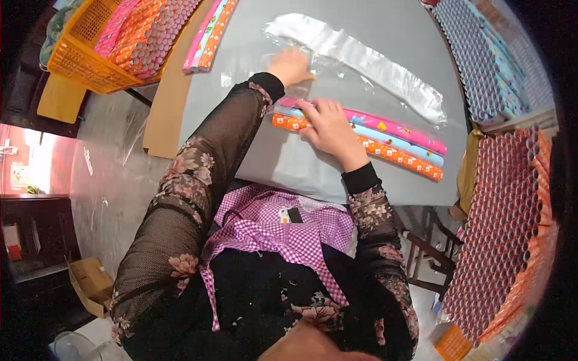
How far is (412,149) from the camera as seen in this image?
1.186ft

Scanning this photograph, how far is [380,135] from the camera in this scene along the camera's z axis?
1.208ft

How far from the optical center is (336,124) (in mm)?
336

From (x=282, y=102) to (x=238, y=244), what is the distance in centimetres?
29.4

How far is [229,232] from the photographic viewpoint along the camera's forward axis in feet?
0.946

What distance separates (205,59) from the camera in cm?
39.8

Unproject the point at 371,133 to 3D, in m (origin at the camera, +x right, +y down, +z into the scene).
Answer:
(0.202, -0.103, 0.370)

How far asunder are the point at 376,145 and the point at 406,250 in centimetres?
81.2

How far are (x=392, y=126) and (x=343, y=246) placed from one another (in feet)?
1.024

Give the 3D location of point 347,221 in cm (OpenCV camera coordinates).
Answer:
(15.7, 10.1, 41.4)

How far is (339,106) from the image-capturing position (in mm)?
355

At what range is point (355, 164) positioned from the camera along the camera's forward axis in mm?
341

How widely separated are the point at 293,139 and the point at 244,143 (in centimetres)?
15.3

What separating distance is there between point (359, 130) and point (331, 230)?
0.819 feet

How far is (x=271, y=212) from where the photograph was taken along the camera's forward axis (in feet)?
1.297

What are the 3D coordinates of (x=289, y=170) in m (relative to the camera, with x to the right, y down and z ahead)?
(0.018, -0.018, 0.409)

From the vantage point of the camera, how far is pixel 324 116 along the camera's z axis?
338 millimetres
